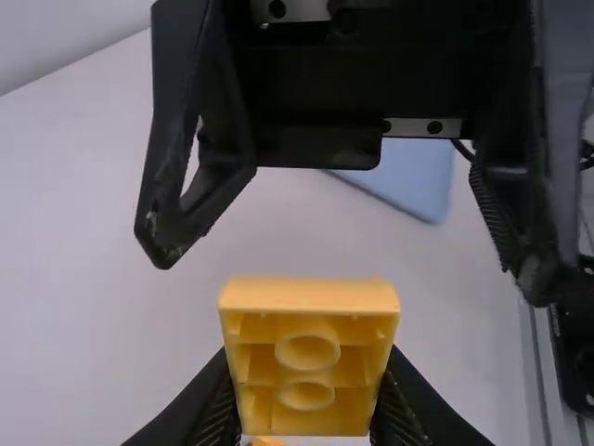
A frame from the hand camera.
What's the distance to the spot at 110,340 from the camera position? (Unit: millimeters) Around 290 millimeters.
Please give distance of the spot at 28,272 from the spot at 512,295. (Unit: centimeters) 53.1 centimeters or so.
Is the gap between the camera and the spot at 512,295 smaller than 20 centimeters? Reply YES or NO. NO
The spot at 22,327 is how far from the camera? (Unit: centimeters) About 27.7 centimeters from the camera.
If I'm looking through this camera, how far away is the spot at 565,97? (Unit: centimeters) I'd say 7.6 centimeters.
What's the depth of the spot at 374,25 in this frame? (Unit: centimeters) The depth is 11.0 centimeters.
